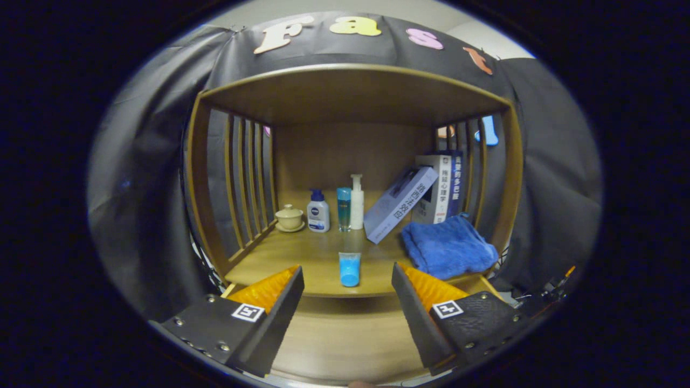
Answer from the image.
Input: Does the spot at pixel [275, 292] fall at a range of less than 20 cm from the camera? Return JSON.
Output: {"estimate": true}
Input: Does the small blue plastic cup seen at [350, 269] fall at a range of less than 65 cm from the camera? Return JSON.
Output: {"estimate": true}
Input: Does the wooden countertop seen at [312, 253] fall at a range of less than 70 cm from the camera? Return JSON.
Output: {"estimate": true}
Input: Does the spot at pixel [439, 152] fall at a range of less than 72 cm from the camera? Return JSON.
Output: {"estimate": true}
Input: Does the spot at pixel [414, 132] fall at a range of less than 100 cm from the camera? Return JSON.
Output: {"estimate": true}
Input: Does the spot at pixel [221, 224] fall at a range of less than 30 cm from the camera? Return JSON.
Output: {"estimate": false}
